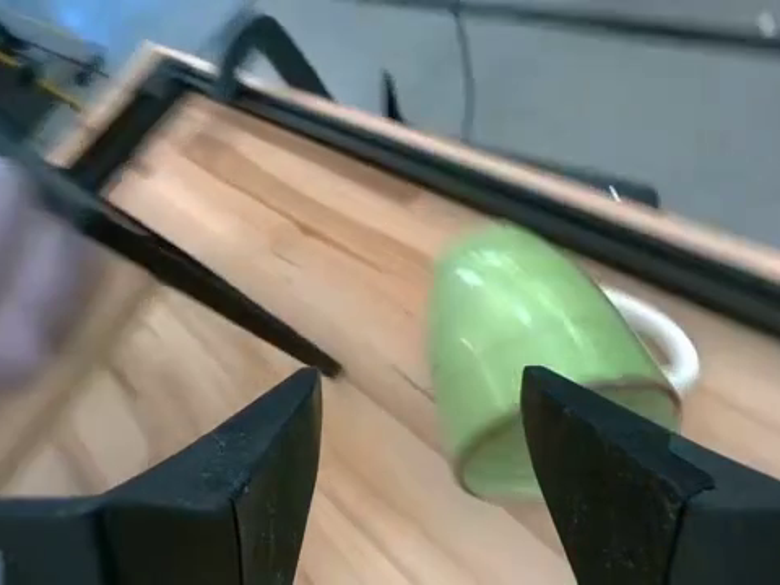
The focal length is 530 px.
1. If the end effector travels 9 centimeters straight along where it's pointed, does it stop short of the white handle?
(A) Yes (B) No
(A)
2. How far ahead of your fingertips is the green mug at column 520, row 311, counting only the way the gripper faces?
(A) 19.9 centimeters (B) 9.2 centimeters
(B)
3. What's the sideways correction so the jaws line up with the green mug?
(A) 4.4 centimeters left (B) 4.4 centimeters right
(B)
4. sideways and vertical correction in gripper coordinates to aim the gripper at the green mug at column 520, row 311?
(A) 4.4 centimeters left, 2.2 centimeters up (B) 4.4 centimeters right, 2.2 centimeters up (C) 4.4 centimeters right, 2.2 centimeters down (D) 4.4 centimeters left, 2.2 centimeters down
(C)
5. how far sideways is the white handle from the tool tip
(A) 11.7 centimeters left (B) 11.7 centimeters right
(B)
